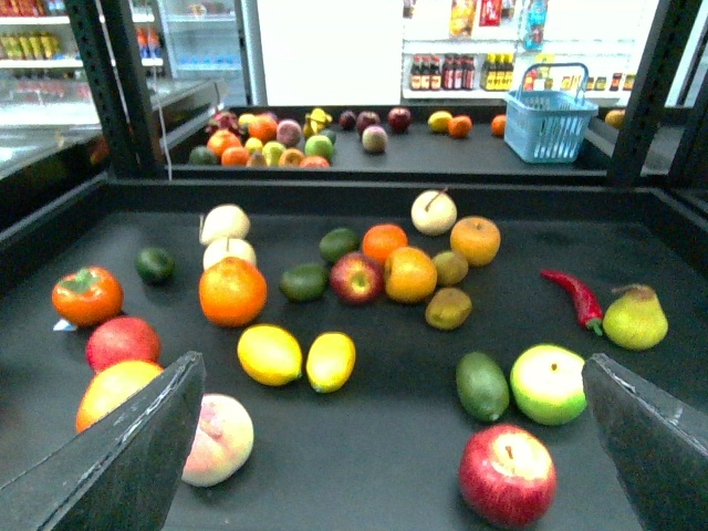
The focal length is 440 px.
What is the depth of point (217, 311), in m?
0.61
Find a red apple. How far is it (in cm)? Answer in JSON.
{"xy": [508, 474], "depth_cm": 36.4}
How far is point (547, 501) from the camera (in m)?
0.36
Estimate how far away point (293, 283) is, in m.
0.68
